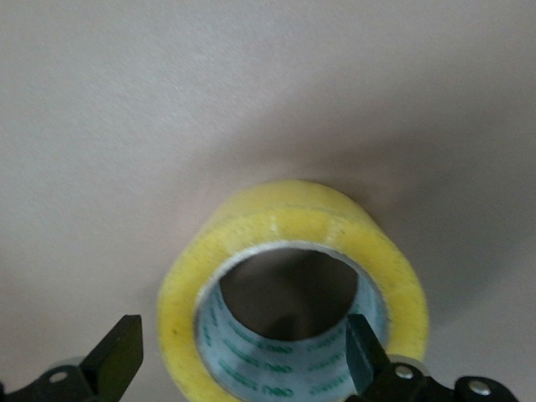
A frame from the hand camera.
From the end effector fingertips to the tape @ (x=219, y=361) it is 0.022 meters.
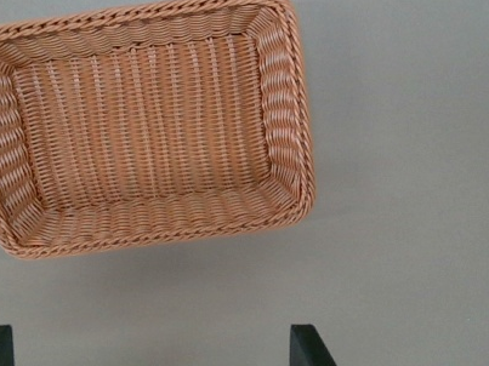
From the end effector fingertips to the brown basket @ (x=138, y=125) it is 0.382 meters.
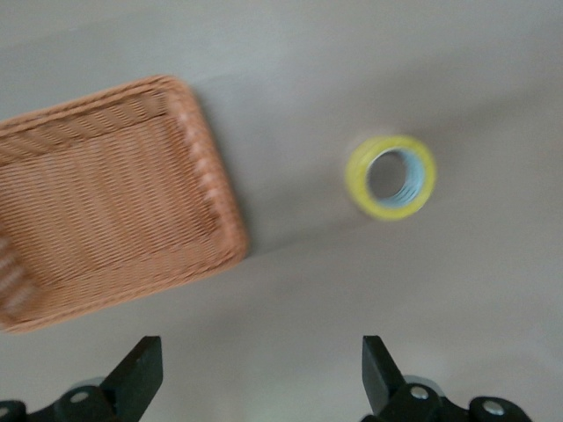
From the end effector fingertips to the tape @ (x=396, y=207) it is 0.342 meters.
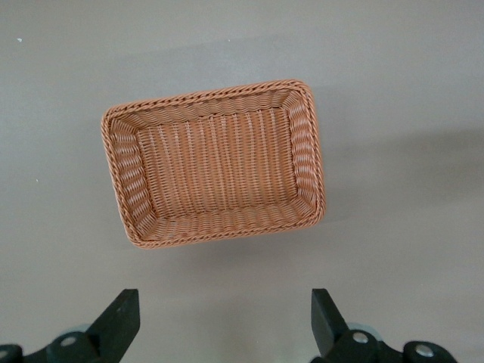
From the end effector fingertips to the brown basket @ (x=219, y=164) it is 0.382 meters.
